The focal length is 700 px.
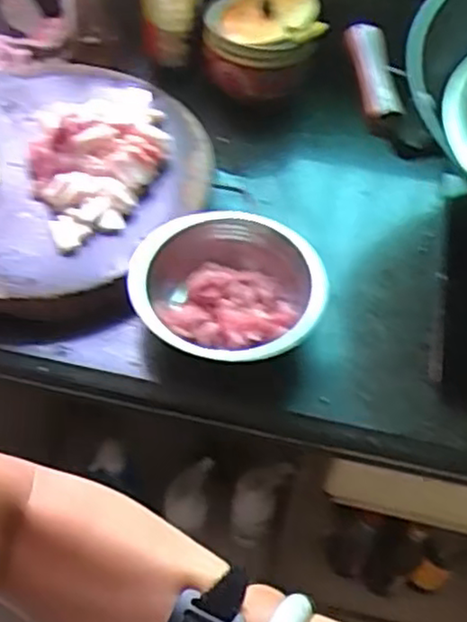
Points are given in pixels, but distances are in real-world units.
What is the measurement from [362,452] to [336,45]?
1.435ft

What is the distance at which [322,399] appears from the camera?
62.2 centimetres

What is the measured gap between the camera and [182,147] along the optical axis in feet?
2.420

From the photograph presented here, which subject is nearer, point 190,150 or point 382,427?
point 382,427

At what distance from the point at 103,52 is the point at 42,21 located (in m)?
0.126

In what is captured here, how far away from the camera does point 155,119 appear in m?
0.755

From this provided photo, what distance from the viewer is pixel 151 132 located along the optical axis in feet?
2.394

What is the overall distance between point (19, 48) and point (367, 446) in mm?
640

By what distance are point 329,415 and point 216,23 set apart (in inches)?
18.56

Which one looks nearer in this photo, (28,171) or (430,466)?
(430,466)

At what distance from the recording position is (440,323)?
0.685 m

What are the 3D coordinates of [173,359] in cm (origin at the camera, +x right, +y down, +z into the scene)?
(-5.5, 4.4, 63.9)

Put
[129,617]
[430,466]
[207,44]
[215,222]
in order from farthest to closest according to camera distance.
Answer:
[207,44] → [215,222] → [430,466] → [129,617]

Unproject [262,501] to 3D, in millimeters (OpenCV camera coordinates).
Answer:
(45, 300, 1097)

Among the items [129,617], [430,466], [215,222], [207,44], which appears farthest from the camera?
[207,44]

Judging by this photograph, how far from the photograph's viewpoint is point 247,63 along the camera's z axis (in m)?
0.807

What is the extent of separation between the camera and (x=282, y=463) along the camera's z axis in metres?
1.064

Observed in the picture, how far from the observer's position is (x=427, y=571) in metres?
1.142

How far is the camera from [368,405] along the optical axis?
0.623 meters

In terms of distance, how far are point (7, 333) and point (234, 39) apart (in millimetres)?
415

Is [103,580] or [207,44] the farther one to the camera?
[207,44]

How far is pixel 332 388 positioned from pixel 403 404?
0.064 metres

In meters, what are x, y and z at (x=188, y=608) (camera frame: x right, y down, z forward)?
(-0.022, 0.149, 0.345)
